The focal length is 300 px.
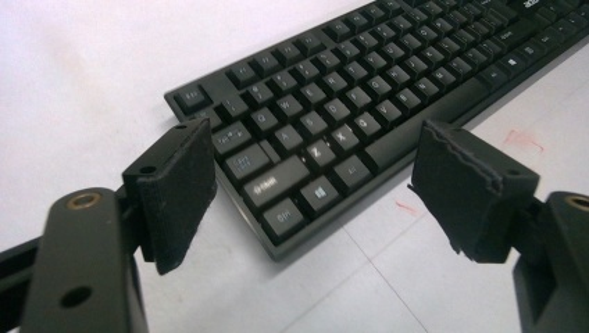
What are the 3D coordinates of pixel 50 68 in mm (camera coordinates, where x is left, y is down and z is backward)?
(179, -72, -219)

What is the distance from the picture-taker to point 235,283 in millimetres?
155

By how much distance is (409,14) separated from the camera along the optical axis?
24.2 cm

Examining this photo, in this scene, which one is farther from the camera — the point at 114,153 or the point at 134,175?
the point at 114,153

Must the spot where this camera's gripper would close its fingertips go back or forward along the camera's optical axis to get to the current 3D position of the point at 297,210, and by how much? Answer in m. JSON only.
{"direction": "forward", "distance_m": 0.051}

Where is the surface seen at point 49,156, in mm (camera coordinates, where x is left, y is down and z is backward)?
(151, -6, -184)

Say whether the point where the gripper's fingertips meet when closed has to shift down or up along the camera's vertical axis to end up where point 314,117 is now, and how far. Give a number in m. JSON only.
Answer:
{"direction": "up", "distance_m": 0.026}

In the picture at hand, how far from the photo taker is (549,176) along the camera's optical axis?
0.664 feet

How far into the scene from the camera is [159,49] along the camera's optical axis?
236 mm

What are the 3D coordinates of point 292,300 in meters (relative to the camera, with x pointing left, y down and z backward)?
(0.001, 0.068, -0.153)

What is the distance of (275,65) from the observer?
0.21m

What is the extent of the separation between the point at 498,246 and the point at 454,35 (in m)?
0.21

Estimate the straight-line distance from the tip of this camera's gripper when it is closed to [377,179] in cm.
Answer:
8.1

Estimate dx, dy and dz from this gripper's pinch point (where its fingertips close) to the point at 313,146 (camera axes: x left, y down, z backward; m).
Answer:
(-0.006, -0.007, -0.070)

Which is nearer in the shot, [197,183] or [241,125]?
[197,183]

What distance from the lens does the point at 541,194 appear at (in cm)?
19.4

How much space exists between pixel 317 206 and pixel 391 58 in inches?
5.03

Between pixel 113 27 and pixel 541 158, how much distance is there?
34.2 cm

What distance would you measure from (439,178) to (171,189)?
81 mm

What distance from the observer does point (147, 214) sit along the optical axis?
2.95 inches

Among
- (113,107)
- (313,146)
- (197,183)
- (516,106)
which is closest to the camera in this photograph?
(197,183)

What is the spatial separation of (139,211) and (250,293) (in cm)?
9.5

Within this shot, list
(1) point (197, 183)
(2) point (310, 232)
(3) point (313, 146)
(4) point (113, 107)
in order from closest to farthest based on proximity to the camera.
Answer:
(1) point (197, 183) < (2) point (310, 232) < (3) point (313, 146) < (4) point (113, 107)

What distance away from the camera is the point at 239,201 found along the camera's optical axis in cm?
16.3

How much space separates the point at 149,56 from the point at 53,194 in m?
0.12

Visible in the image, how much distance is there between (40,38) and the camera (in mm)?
234

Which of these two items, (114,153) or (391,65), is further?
(391,65)
